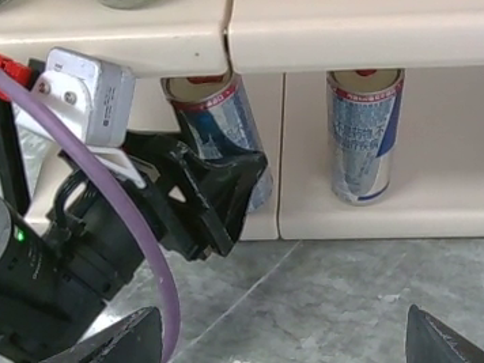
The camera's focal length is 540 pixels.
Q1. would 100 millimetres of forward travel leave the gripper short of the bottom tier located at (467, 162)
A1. Yes

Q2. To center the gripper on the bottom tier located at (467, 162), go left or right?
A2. right

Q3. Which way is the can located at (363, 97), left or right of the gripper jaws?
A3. right

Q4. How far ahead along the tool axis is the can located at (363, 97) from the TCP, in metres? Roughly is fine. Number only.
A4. 0.22

